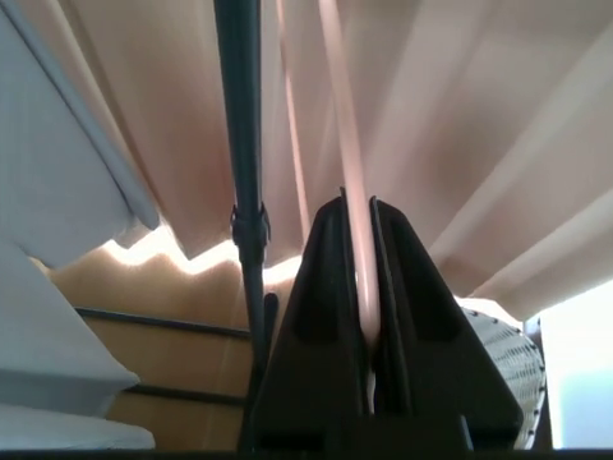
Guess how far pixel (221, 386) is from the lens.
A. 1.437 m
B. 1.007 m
B.
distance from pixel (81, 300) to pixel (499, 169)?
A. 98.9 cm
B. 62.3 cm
A.
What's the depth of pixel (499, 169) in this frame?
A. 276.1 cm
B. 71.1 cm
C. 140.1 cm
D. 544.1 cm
B.
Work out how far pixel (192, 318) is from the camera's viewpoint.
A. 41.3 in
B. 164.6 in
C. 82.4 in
A.
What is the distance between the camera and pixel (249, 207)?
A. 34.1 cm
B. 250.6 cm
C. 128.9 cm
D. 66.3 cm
A.
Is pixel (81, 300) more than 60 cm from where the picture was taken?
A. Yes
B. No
A.
